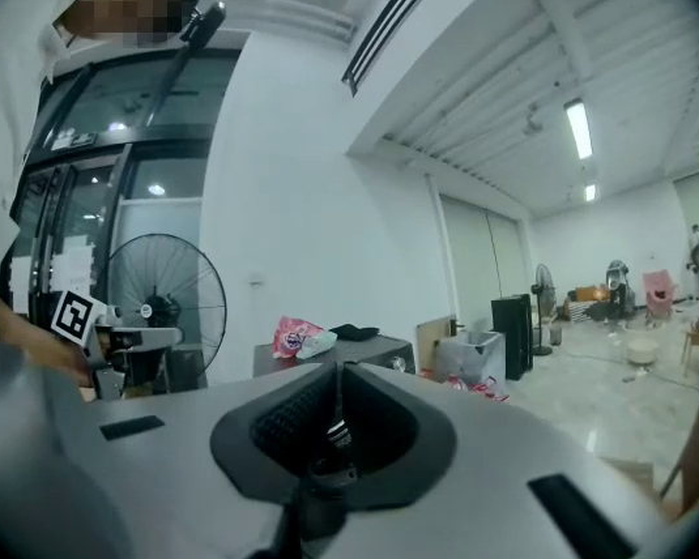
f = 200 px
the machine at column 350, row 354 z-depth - 2.5 ft
